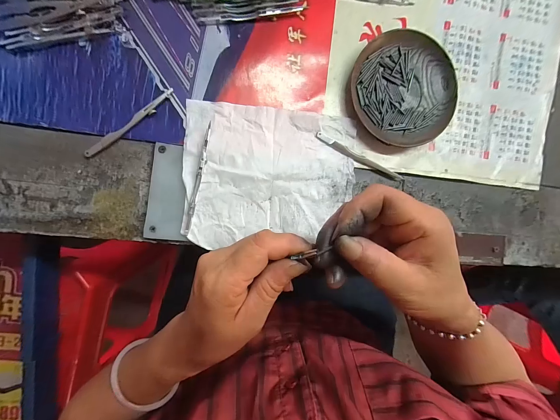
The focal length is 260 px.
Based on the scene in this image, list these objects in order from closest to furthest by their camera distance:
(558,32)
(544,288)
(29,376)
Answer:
(558,32) → (29,376) → (544,288)

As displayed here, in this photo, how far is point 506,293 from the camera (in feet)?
2.057

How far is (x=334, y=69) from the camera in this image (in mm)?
274

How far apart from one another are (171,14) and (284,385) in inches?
14.55

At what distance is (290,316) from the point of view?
351 millimetres

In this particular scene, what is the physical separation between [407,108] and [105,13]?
12.29 inches

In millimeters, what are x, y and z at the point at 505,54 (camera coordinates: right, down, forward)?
(265, -183, 301)

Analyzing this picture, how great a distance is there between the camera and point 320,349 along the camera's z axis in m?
0.289

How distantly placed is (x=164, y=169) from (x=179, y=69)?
0.100 meters

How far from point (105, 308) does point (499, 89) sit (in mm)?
691

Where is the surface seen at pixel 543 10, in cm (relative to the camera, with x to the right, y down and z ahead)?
(31.2, -23.6, 30.3)

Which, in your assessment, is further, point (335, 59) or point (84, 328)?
point (84, 328)

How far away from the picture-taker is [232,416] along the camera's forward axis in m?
0.214

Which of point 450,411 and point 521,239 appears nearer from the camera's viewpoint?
point 450,411

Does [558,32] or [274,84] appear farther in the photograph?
[558,32]

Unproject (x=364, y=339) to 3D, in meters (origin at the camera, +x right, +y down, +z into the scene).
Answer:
(0.119, 0.182, 0.360)

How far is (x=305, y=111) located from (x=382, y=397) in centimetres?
28.0

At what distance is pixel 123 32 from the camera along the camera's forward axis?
244 mm

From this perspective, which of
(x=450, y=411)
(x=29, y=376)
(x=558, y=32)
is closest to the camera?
(x=450, y=411)

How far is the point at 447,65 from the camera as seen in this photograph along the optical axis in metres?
0.278

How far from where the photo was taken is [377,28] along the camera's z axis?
0.912ft

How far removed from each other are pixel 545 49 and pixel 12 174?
59.2cm

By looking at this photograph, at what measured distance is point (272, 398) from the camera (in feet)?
0.718
